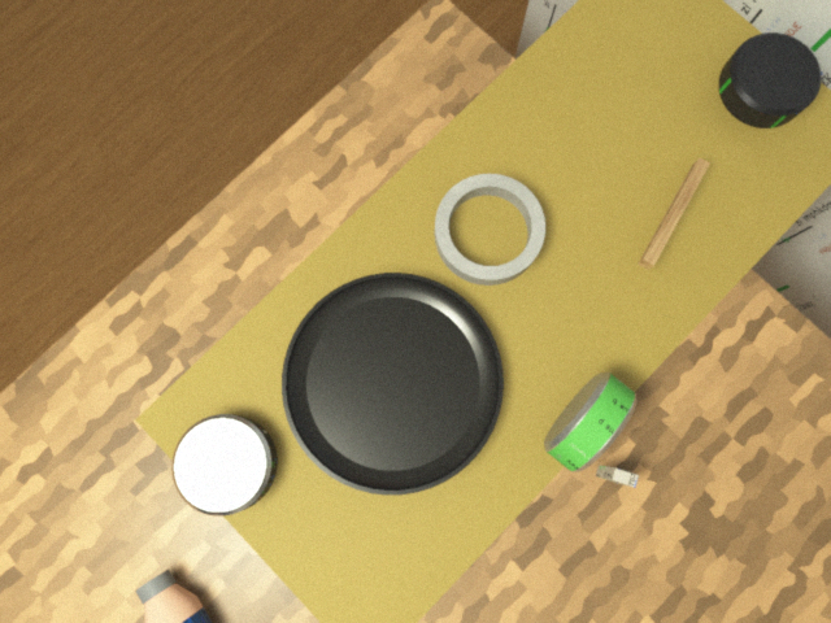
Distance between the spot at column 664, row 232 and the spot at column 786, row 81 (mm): 183
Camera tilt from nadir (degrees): 10
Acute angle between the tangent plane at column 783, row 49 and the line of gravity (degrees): 90
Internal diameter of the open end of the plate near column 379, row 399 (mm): 190
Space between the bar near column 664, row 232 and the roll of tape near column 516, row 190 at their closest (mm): 93
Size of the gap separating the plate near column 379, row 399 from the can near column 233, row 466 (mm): 20
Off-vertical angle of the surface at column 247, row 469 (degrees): 90
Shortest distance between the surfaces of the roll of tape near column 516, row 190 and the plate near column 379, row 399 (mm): 17
